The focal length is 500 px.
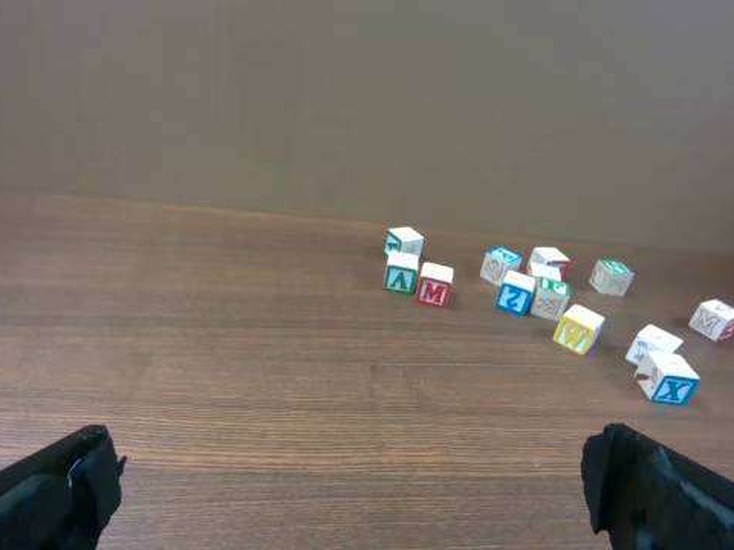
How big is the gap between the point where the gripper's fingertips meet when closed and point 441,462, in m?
0.244

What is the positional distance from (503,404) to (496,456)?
0.180 ft

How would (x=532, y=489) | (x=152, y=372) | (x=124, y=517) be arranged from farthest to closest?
1. (x=152, y=372)
2. (x=532, y=489)
3. (x=124, y=517)

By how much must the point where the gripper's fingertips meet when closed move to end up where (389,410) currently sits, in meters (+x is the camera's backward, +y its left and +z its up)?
(-0.257, -0.018, -0.062)

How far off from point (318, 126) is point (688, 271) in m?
0.516

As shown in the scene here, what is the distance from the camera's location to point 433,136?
0.595m

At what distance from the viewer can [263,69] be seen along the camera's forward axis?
0.534 m

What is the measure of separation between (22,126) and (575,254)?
67.5 cm

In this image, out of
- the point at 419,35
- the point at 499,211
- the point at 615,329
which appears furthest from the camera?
the point at 499,211

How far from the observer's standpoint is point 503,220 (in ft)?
2.180

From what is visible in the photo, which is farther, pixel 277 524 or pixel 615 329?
pixel 615 329

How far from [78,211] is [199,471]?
0.387m

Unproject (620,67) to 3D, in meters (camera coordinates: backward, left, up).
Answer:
(-0.578, -0.294, 0.241)

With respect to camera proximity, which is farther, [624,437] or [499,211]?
[499,211]

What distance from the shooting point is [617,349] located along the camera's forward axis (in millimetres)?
466

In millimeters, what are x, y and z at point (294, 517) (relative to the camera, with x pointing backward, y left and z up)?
(-269, 40, -133)

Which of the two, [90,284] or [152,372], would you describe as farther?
[90,284]

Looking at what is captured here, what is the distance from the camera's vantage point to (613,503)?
3.59 inches

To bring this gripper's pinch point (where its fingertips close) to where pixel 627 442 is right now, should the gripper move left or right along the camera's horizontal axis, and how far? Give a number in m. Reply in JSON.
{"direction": "right", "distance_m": 0.048}

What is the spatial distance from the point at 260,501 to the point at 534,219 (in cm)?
52.6

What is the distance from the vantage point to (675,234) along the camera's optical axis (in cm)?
70.8

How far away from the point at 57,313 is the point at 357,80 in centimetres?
37.9

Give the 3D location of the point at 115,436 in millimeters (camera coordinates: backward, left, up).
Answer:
(-296, 152, -98)

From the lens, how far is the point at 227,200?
1.988ft

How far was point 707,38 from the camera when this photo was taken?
1.877ft

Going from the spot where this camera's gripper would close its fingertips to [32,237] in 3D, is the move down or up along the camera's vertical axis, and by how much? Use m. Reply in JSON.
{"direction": "up", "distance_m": 0.071}

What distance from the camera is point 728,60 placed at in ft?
1.928
